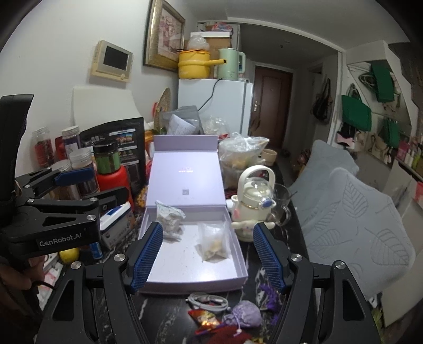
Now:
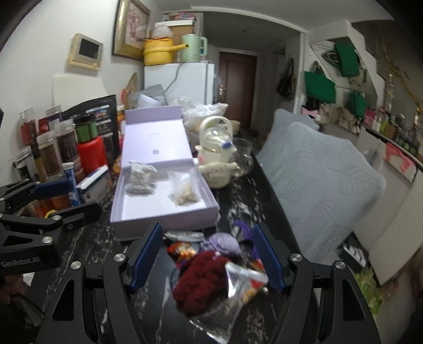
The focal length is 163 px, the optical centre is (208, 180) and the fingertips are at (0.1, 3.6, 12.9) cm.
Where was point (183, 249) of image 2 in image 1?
[205, 319]
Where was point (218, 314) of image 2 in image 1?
out of view
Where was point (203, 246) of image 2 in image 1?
[225, 320]
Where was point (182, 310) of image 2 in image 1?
out of view
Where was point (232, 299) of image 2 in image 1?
out of view
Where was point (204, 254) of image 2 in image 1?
[226, 329]
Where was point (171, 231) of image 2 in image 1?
[195, 293]
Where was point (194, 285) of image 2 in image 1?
out of view
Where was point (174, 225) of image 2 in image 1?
[198, 288]
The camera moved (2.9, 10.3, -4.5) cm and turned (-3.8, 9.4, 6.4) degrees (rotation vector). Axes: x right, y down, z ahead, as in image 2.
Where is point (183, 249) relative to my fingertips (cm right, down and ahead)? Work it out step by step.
Match in image 1: (205, 319)
Lens distortion: too large to triangulate
Depth ≈ 25.9 cm
Right of the camera ≈ -4.2 cm
Down from the camera ≈ 11.7 cm
Offset = (right, down, depth) - fingertips = (-4.2, 11.7, 25.9) - (0.1, 3.6, 12.9) = (-4.3, 8.1, 13.0) cm
Between the fingers? no
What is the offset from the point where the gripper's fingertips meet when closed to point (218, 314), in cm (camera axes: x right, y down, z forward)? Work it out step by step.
Match in image 1: out of view, so can't triangulate
Depth ≈ 16.2 cm
Right of the camera ≈ 1.4 cm
Down from the camera ≈ 17.7 cm
Offset = (right, down, depth) - fingertips = (1.4, 17.7, 16.2) - (0.1, 3.6, 12.9) = (1.3, 14.1, 3.3) cm
Between the fingers? no
